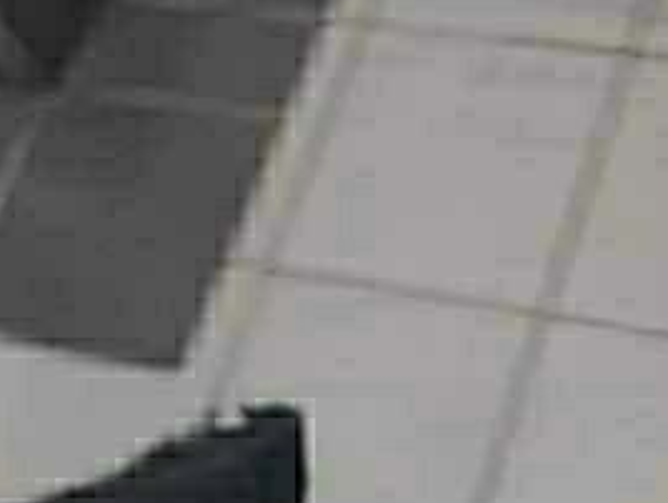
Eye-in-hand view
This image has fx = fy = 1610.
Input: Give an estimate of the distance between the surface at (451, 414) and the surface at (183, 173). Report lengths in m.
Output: 0.36 metres.
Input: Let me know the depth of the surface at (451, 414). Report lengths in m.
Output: 1.35 metres.
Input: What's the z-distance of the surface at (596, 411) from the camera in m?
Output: 1.31 metres.
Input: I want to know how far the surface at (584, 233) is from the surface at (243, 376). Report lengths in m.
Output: 0.32 metres.
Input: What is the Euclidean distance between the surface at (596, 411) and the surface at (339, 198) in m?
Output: 0.33 metres.
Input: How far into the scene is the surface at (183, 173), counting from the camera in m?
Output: 1.53 metres.
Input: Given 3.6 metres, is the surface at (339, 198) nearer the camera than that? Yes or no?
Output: Yes.
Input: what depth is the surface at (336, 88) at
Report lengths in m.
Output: 1.55 metres.
